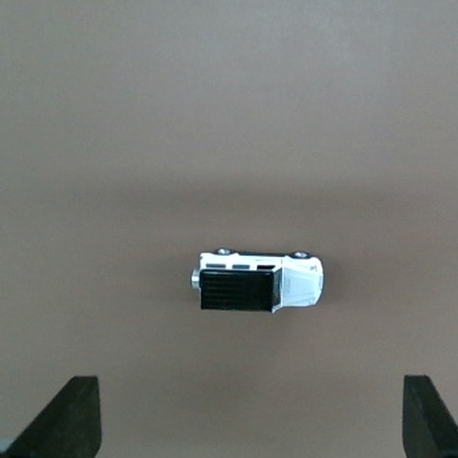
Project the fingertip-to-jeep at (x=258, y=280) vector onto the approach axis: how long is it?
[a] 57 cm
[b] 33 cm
b
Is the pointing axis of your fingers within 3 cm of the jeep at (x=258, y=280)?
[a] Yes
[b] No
b
